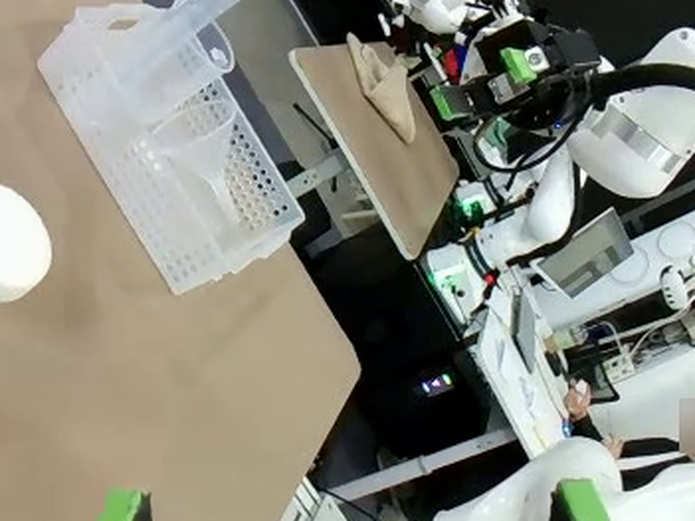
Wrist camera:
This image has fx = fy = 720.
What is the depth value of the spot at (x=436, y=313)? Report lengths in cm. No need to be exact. 202 centimetres
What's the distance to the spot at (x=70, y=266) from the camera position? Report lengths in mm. 561 millimetres
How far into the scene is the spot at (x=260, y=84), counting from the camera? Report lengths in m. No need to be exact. 3.77 metres
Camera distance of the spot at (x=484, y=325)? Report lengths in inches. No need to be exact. 79 inches
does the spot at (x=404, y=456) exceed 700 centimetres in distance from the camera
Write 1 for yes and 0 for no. 0
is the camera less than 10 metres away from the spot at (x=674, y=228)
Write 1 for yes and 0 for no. 1
